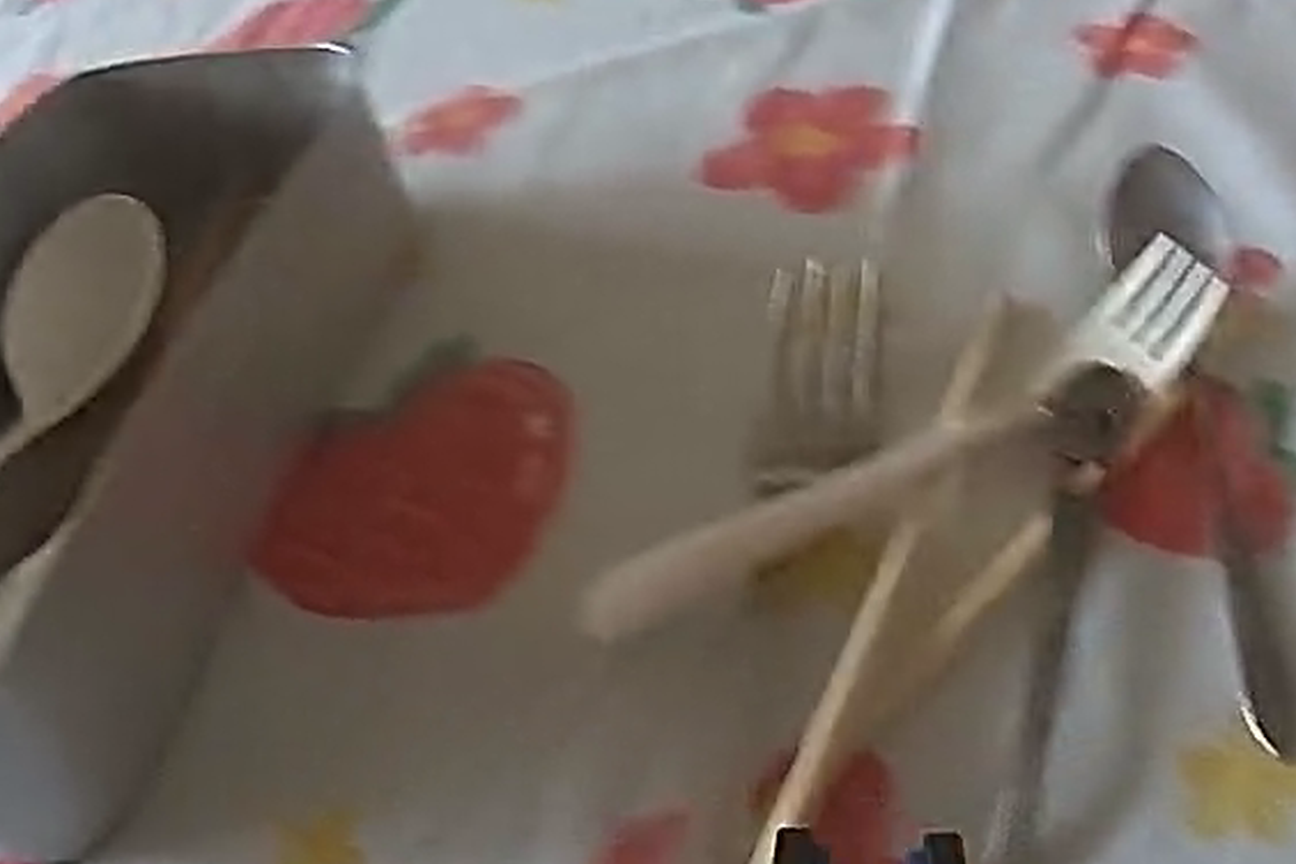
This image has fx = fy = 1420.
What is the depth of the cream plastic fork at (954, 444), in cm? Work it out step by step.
True span: about 13.9 cm
Endpoints: (648, 629), (1223, 282)
Span in pixels = sqrt((1223 - 648)^2 + (629 - 282)^2) = 672 px
Distance from the camera = focal length * true span / span in pixels = 1420 * 13.9 / 672 = 29.4 cm
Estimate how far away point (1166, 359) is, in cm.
29.3
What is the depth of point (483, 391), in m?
0.32
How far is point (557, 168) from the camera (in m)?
0.37
